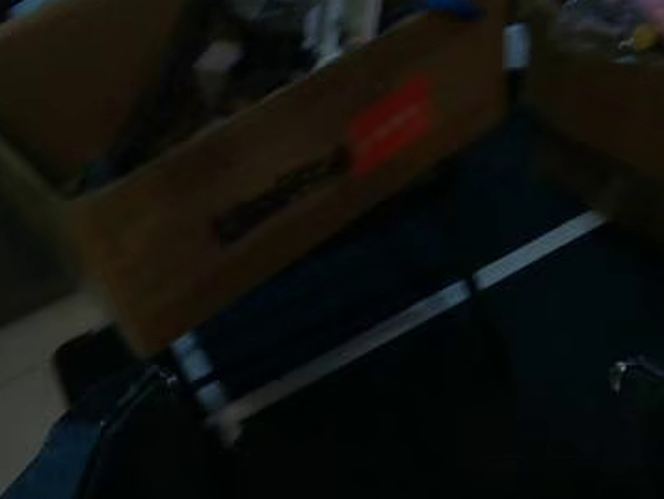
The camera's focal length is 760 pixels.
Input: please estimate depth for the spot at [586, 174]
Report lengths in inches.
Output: 46.0 inches.
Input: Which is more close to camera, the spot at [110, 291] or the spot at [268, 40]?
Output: The spot at [110, 291].
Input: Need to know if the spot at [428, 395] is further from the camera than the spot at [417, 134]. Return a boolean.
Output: True
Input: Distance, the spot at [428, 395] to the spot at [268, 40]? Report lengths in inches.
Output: 20.9 inches.
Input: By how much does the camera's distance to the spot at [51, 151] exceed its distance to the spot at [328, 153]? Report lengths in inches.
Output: 7.2 inches.
